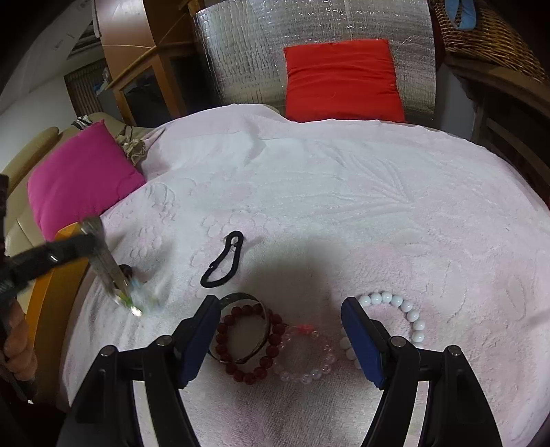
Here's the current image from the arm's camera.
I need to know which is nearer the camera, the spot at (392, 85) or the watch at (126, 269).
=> The watch at (126, 269) is closer.
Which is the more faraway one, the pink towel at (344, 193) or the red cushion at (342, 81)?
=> The red cushion lies farther out.
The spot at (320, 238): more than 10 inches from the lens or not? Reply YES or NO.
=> NO
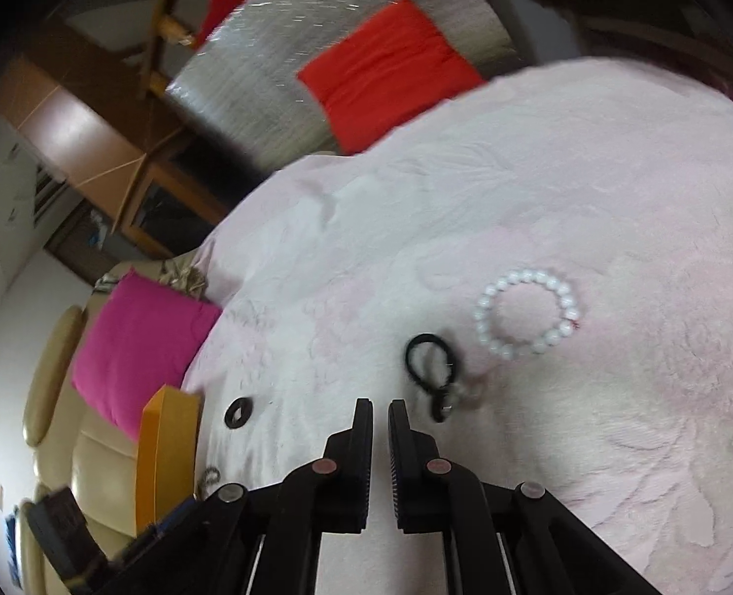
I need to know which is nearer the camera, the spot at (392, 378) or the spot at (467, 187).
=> The spot at (392, 378) is closer.
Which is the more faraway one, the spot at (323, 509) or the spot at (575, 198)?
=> The spot at (575, 198) lies farther out.
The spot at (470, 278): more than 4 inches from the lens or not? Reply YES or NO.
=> YES
